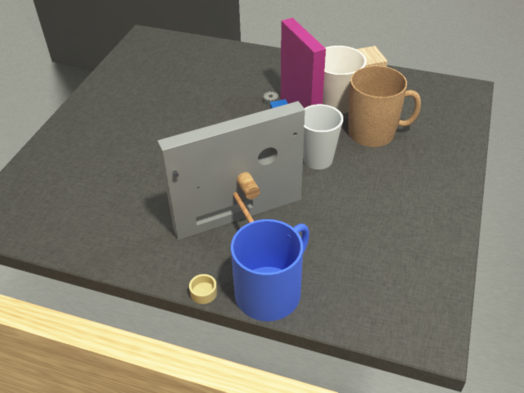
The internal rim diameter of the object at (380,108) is 8.7 cm.
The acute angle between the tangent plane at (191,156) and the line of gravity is 0 deg.
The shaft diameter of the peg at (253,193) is 2.1 cm.
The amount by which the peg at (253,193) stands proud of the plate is 3.4 cm.
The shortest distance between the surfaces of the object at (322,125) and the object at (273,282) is 18.0 cm.
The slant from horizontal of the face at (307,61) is 90 deg.
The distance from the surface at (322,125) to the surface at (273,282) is 35.3 cm.
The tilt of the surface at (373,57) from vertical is 90 deg.
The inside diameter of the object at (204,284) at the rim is 3.1 cm.
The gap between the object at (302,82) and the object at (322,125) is 3.6 cm.
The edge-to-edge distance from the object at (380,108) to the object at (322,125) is 4.1 cm.
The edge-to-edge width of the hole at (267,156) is 3.1 cm.
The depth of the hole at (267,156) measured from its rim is 1.8 cm.
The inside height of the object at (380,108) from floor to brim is 10.0 cm.
